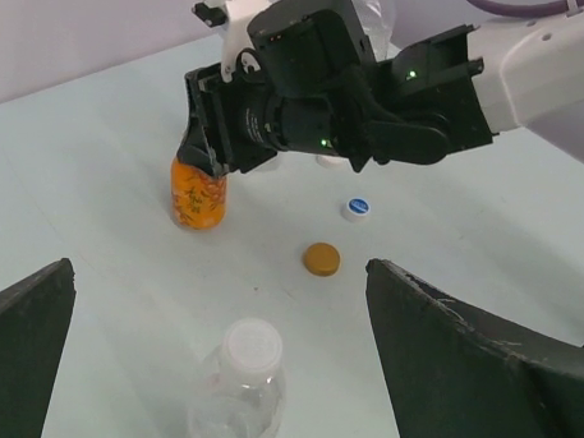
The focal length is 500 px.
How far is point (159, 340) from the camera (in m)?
0.497
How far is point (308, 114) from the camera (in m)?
0.372
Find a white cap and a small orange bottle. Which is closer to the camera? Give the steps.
White cap: at (251, 354), depth ≈ 25.8 cm
Small orange bottle: at (199, 194), depth ≈ 54.2 cm
Comparison: 25.8 < 54.2
Closer to the camera: white cap
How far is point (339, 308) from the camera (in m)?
0.533
